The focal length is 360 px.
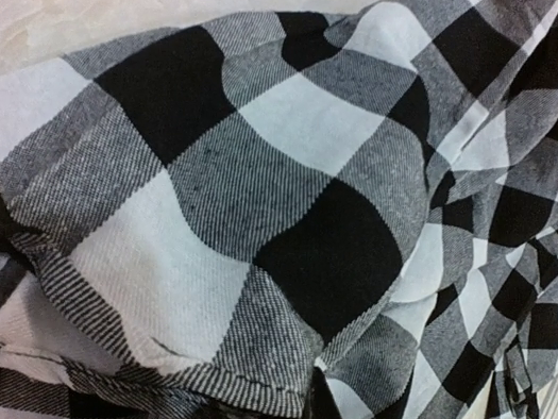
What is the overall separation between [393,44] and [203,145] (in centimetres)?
10.0

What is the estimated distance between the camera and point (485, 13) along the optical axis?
0.454 feet

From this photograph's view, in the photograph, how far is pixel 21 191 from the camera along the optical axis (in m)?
0.085

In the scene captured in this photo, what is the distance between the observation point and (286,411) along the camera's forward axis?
0.239ft

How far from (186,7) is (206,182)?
10.3cm

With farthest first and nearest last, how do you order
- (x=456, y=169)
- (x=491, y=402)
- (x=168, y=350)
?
1. (x=491, y=402)
2. (x=456, y=169)
3. (x=168, y=350)

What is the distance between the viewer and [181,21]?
0.149 meters

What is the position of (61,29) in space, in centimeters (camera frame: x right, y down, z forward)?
(-9.3, -7.4, 12.0)

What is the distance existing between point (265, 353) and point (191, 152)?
0.061 meters

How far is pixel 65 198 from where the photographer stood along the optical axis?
0.281 ft

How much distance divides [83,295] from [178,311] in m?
0.026

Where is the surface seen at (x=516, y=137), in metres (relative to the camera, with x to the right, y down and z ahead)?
(0.125, -0.037, 0.160)

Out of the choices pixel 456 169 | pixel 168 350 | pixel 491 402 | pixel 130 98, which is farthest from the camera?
pixel 491 402

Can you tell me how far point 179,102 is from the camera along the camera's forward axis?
4.30 inches

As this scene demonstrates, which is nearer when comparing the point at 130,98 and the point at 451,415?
the point at 130,98

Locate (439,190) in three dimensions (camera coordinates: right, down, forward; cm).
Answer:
(7.8, -0.9, 16.5)

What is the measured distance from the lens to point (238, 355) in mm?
82

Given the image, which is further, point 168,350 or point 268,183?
point 268,183

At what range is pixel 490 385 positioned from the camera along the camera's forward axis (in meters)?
0.241

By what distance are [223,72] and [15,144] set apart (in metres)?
0.077

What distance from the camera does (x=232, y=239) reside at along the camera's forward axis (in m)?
0.098

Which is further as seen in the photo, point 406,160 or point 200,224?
point 406,160

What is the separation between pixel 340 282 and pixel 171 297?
0.046m
